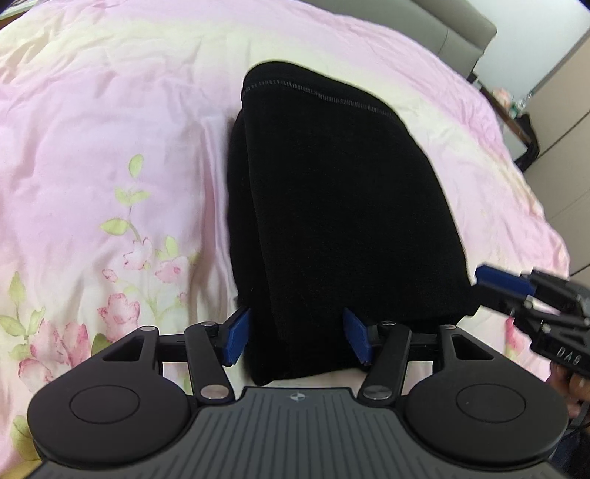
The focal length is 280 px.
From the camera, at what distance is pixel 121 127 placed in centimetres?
21.5

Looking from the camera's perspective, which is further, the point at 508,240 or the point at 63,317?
the point at 508,240

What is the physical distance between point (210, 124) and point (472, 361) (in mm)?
291

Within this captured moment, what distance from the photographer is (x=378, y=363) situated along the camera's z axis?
7.3 centimetres

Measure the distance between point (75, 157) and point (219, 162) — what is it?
0.141m

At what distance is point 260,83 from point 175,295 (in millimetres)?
194

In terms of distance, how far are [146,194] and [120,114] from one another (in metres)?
0.109

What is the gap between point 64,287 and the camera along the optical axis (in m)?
0.134

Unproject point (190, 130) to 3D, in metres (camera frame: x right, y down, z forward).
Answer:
(-0.105, -0.111, 0.250)

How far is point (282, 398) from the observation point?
0.057 metres

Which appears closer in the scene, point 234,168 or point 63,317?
point 63,317

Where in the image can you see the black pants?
(332, 206)

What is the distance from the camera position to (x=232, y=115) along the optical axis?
28.5 centimetres

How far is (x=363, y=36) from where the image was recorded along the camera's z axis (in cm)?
63.4

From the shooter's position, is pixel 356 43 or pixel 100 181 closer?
pixel 100 181

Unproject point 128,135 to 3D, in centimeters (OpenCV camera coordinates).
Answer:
(-15.8, -10.0, 21.6)

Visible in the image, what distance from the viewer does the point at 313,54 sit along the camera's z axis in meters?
0.463

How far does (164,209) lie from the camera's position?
202mm

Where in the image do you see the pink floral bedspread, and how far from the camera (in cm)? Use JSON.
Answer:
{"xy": [91, 165], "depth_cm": 18.7}
